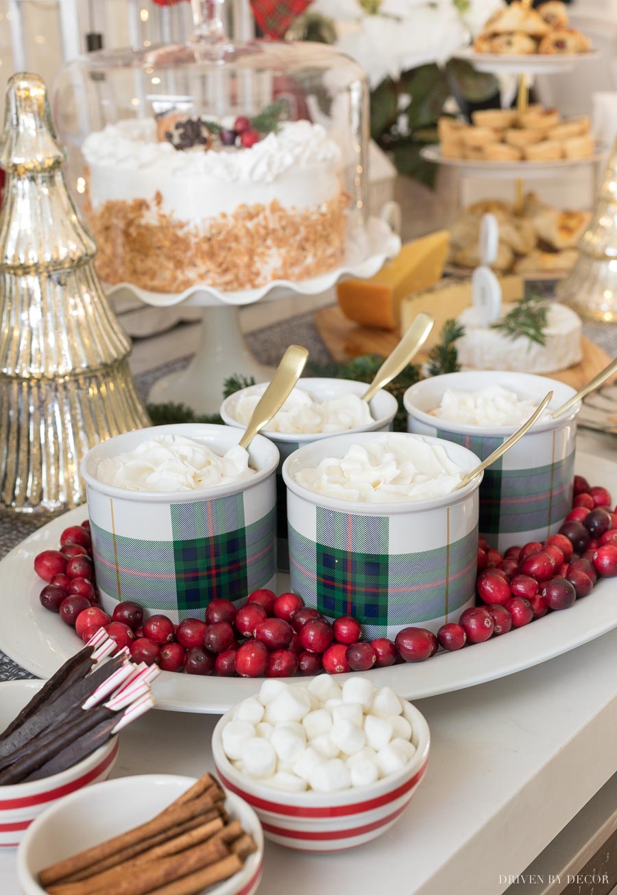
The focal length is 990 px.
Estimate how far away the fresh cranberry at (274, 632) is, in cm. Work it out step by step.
Edge pixels: (254, 634), (293, 634)
True size across the line of sight ~ 2.2 cm
Size in the image = 293 - 254 = 39 px
Depth = focal length * true size / size in the image = 990 * 2.2 / 39 = 55.8 cm
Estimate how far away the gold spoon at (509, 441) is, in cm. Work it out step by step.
Edge pixels: (457, 489), (552, 395)
True size across the line of sight ~ 8.1 cm
Size in the image = sqrt((552 - 457)**2 + (489 - 395)**2) = 134 px
Depth = focal length * true size / size in the image = 990 * 8.1 / 134 = 59.8 cm
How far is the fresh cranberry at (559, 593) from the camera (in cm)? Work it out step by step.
Edge pixels: (558, 576), (558, 610)
True size across the line of sight ~ 2.0 cm
Size in the image = 610 - 576 = 34 px
Depth = focal length * true size / size in the image = 990 * 2.0 / 34 = 58.2 cm
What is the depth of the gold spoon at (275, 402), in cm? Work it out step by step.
Edge pixels: (302, 346), (246, 449)
True size across the line of sight ~ 7.8 cm
Size in the image = sqrt((302 - 246)**2 + (449 - 346)**2) = 117 px
Depth = focal length * true size / size in the image = 990 * 7.8 / 117 = 66.0 cm
